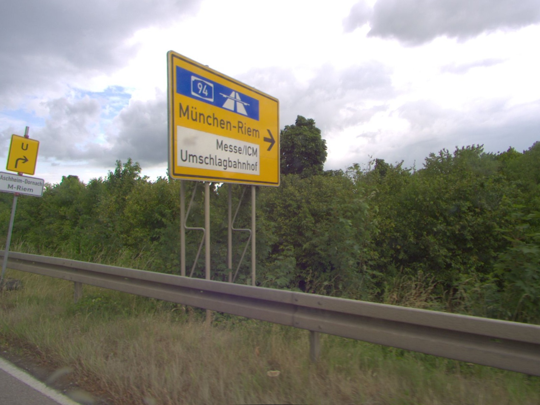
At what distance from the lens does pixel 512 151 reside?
1845 inches

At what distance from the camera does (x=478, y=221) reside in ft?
35.2

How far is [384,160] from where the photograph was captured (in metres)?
28.1

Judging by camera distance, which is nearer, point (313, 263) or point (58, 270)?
point (58, 270)

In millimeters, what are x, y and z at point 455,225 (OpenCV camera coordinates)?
(6298, 756, 11204)

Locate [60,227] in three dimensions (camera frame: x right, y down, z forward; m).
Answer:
(-15.65, 1.80, 24.78)

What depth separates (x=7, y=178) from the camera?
225 inches

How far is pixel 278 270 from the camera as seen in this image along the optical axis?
557 inches

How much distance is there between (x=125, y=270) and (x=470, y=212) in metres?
11.8

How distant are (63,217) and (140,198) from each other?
39.0ft

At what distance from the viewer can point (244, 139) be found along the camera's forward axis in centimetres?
512

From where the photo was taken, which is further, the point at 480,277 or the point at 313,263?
the point at 313,263

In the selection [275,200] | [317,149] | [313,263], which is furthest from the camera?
[317,149]

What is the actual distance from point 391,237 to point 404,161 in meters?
4.80

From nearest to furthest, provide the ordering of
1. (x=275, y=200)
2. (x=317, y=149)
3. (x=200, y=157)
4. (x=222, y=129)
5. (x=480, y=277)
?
(x=200, y=157), (x=222, y=129), (x=480, y=277), (x=275, y=200), (x=317, y=149)

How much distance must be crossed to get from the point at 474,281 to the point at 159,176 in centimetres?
1752

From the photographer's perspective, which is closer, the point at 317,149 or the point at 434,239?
the point at 434,239

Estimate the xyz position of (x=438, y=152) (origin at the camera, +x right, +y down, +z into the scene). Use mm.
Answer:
(21610, -6168, 42570)

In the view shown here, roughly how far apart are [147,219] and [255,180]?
50.0 feet

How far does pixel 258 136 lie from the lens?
5412 mm

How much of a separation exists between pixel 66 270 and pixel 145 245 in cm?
1329

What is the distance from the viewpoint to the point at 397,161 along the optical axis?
52.2 ft

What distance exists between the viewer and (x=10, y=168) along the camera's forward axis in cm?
576
